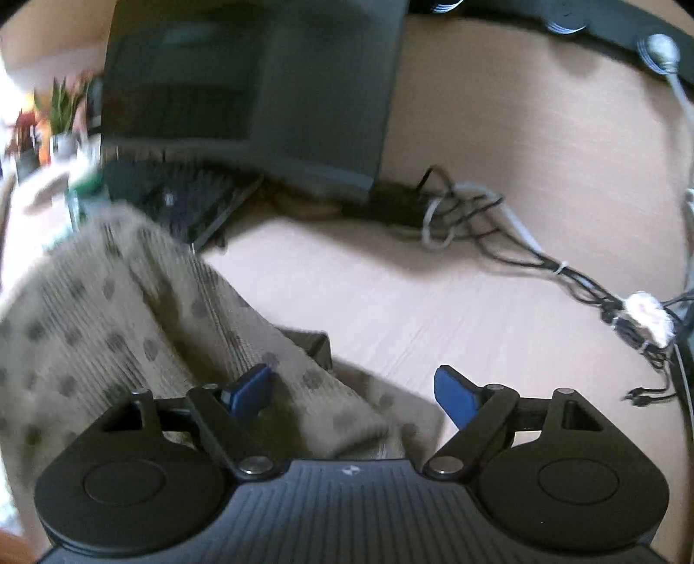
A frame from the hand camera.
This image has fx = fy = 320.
Q1. Give the depth of point (404, 385) relative to the camera.
A: 21.1 centimeters B: 14.1 centimeters
A1. A

Q2. So how far is point (554, 48) from point (577, 387)?
A: 36.9 centimeters B: 23.0 centimeters
A2. A

Q3. What is the distance between the camera and point (587, 110)?
A: 55.1 centimeters B: 25.5 centimeters C: 11.8 centimeters
A3. B

Q4. I want to know how far point (346, 194) is from the camera.
A: 11.9 centimeters B: 25.4 centimeters
A4. B

Q5. How far is point (277, 43) from where the picture was taken?
A: 37.4 centimeters B: 23.4 centimeters
A5. B

